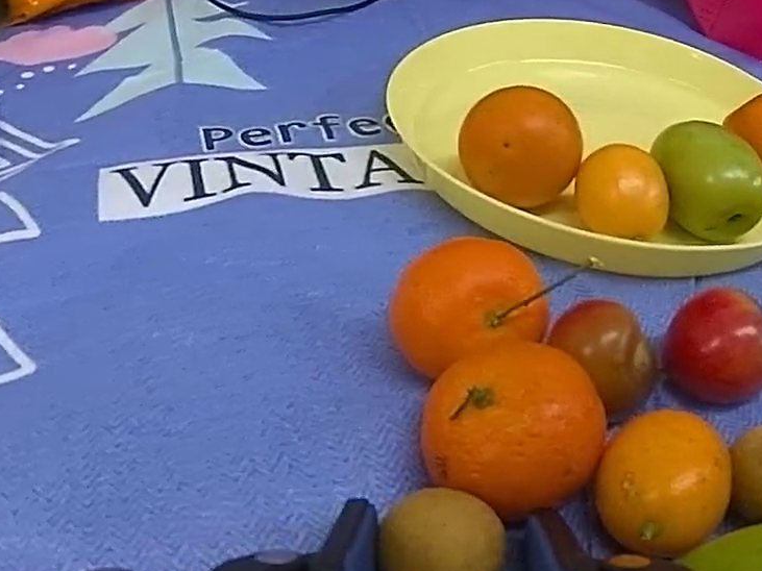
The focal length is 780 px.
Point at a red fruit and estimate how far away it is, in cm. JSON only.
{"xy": [721, 352], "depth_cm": 19.3}
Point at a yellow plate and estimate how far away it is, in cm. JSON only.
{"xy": [629, 84], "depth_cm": 35.9}
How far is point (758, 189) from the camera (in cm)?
25.1
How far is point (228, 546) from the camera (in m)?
0.162
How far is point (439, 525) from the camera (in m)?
0.147
